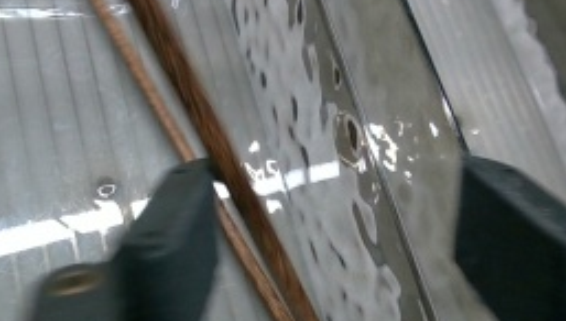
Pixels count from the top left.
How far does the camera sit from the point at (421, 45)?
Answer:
About 6.9 in
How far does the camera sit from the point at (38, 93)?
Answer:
About 7.8 in
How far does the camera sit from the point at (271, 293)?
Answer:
About 7.9 in
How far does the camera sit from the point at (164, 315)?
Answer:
About 2.8 in
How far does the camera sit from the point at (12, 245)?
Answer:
About 6.9 in
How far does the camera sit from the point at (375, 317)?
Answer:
About 6.6 in
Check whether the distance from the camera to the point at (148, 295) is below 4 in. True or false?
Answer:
True
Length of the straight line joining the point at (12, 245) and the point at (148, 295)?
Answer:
About 5.3 in
